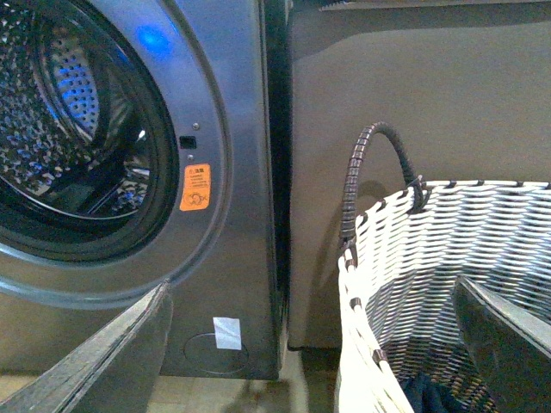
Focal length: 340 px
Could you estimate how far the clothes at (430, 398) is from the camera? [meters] 0.476 meters
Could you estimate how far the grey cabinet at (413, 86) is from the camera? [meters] 0.358 meters
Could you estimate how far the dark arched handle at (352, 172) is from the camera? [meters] 0.270 meters
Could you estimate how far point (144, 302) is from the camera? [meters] 0.087 meters
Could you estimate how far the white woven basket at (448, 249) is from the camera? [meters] 0.419 meters
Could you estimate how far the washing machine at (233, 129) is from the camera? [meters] 0.372 meters
